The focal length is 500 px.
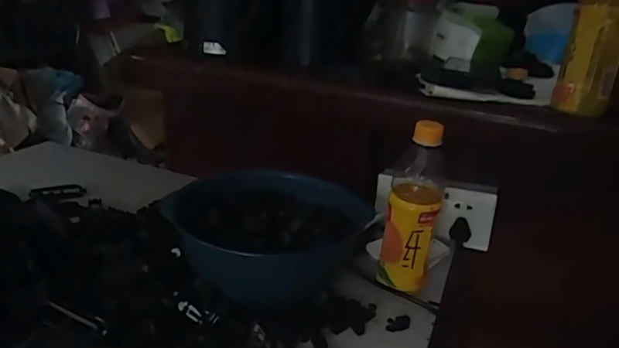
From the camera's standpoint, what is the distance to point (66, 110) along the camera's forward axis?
7.282 ft

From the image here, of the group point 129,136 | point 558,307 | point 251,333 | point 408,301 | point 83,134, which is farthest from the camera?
point 129,136

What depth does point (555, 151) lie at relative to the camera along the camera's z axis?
655 millimetres

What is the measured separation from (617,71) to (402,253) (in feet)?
1.132

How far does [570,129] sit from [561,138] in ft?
0.051

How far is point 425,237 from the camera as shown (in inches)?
22.84

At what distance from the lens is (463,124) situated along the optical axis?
2.251 feet

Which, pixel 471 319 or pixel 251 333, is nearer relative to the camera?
pixel 251 333

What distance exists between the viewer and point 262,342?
1.659 feet

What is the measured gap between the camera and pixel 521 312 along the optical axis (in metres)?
0.796

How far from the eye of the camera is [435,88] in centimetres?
66.6

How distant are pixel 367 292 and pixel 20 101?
197.3 centimetres

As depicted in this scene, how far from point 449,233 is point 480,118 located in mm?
193

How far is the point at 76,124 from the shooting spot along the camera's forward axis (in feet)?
7.430

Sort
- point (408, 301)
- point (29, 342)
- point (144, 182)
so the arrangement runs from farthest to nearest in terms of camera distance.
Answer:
point (144, 182), point (408, 301), point (29, 342)

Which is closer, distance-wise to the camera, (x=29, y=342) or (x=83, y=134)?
(x=29, y=342)

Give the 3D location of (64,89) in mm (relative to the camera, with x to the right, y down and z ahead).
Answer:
(-1086, -376, 2238)

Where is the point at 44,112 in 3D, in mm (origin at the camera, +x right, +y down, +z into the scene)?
(-1128, -262, 2148)

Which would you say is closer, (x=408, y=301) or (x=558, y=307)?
(x=408, y=301)

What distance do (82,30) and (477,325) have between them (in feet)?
7.656

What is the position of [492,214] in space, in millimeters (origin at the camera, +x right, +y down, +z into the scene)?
(268, 59, 738)

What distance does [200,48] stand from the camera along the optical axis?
778 millimetres

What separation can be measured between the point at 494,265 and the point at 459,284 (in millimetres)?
62
